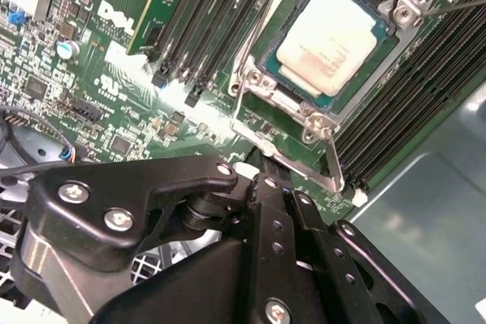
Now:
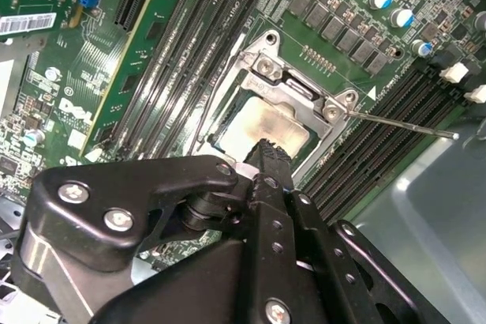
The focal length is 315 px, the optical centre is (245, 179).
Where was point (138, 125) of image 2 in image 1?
[185, 34]
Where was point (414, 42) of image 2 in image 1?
out of view
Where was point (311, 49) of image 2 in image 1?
out of view
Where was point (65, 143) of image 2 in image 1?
[101, 58]
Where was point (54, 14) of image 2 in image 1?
out of view
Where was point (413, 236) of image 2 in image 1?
out of view
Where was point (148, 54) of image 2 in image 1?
out of view
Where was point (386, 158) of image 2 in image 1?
[457, 75]
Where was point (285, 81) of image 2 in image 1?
out of view
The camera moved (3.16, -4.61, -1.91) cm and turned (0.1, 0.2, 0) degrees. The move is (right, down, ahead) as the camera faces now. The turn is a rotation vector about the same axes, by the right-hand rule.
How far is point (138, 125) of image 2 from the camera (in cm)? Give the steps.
In image 1: (185, 34)
Lens distortion: small
Without the rotation = (185, 34) rotated by (-0.1, -0.2, 0) degrees = (184, 35)
Parallax in y = 35 - 125 = -90 px
Pixels from centre = 35 - 179 = -144 px
Depth = (focal length * move down - pixels from centre * move ahead) / parallax = (315 * (-4.61) - (-144) * (-1.91)) / (-90) = (-1452.15 - 275.04) / (-90) = -1727.19 / (-90) = 19.2 cm
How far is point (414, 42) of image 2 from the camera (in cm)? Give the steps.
In image 1: out of view, so can't triangulate
Depth by eye ~ 16.3 cm
